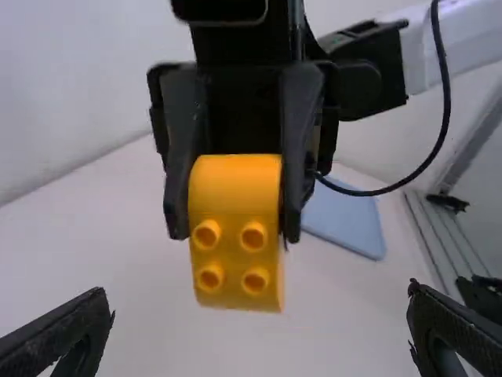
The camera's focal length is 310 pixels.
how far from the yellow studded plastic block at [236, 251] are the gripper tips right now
Looks like 1.7 cm.
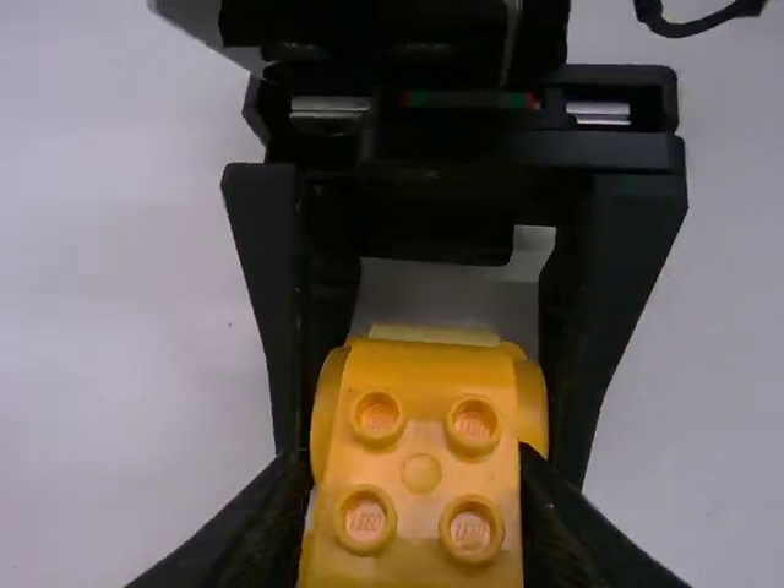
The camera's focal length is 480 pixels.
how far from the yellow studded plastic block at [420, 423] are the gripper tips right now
Looks like 1.4 cm.
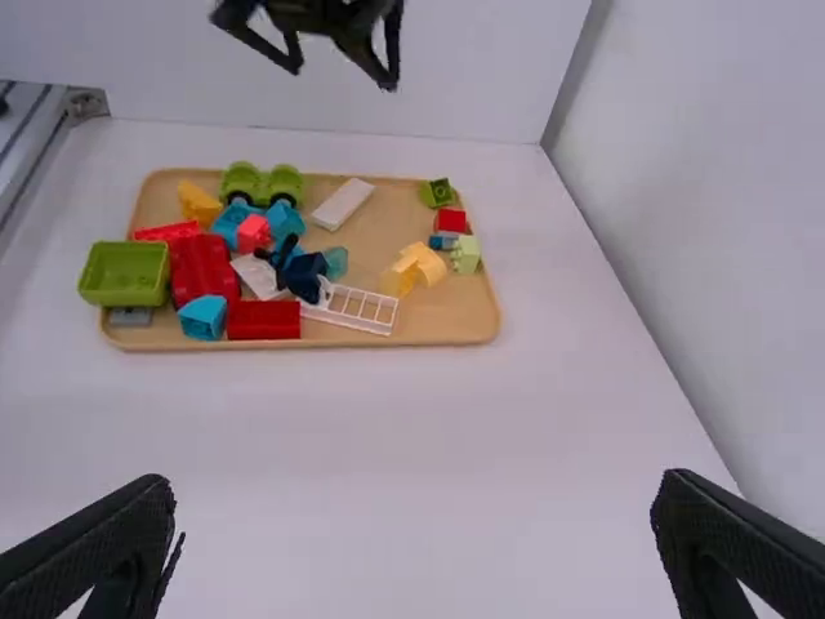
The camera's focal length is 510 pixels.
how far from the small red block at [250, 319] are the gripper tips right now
Looks like 38.7 cm.
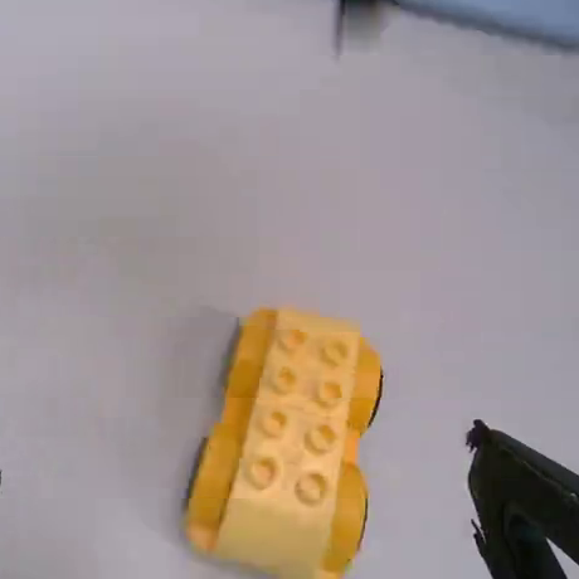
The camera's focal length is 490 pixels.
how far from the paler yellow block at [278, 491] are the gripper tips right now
Looks like 5.8 cm.
